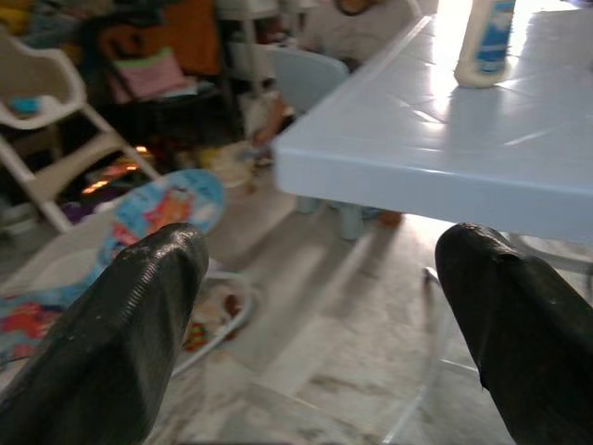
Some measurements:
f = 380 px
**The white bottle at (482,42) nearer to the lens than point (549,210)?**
no

